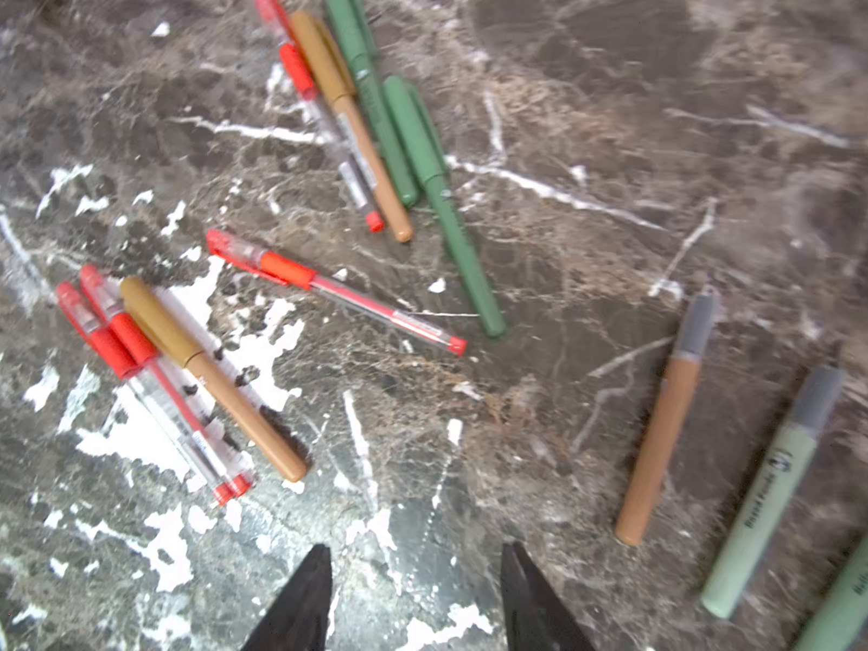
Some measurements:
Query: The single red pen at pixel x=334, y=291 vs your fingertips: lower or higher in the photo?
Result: Higher
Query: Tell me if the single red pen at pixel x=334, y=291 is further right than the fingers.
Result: No
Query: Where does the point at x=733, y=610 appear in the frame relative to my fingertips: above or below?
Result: Below
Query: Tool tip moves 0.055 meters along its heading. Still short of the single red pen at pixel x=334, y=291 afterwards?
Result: Yes
